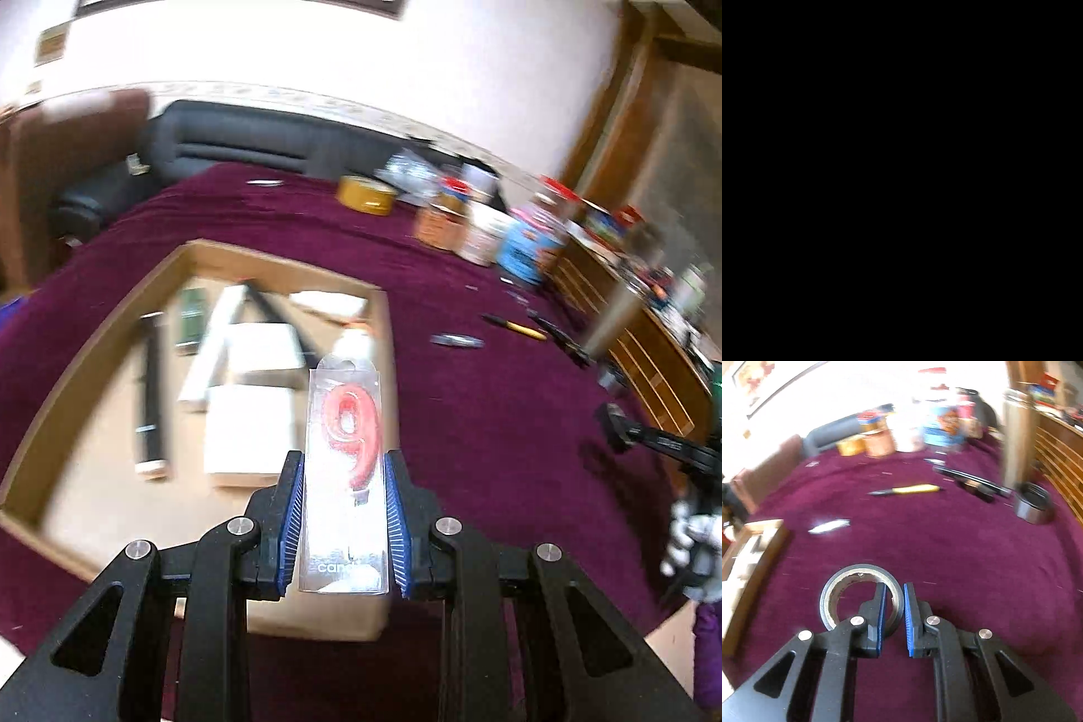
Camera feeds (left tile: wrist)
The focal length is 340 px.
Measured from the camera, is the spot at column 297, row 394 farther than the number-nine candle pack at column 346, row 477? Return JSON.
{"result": true}
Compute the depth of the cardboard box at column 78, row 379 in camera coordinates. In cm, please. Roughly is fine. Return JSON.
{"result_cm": 16}
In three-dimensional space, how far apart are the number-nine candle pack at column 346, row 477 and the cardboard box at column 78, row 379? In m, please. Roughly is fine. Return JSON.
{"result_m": 0.19}
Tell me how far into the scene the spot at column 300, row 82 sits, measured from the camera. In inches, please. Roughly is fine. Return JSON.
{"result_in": 49}
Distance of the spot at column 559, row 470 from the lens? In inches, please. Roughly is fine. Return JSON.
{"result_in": 11}
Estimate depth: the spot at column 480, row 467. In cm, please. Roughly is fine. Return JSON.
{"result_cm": 26}
